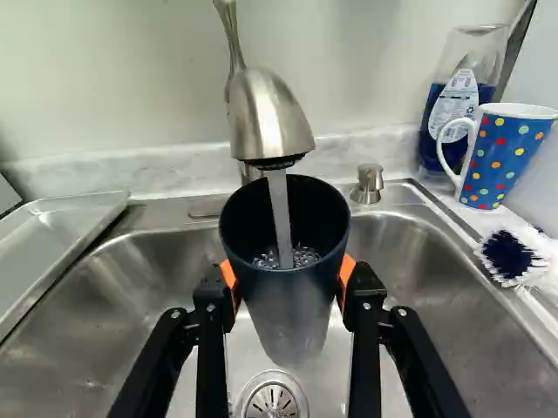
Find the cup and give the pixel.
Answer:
[289, 310]

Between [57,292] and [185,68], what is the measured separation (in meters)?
0.381

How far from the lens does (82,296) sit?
29.9 centimetres

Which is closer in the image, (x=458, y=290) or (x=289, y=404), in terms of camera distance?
(x=458, y=290)

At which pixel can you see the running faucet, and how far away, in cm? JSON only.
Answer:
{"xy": [268, 117], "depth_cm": 11.7}

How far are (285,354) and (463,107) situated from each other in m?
0.420

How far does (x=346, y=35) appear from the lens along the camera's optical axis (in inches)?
13.07

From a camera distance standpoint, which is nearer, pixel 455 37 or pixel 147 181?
pixel 455 37

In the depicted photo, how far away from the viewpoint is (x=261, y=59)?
345 millimetres

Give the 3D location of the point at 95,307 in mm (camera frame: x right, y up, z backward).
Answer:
(-298, -142, -317)

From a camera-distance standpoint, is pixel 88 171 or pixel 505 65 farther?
pixel 88 171

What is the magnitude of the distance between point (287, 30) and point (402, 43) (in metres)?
0.192

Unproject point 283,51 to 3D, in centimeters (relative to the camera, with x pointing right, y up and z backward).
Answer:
(-0.7, 27.1, -34.1)

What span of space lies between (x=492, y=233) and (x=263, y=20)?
0.426 m

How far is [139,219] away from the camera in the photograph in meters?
0.376

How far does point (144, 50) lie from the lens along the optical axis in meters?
0.329

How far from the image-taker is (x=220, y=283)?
129 millimetres

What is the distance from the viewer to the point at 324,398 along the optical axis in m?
0.323

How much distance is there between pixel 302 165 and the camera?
1.397ft
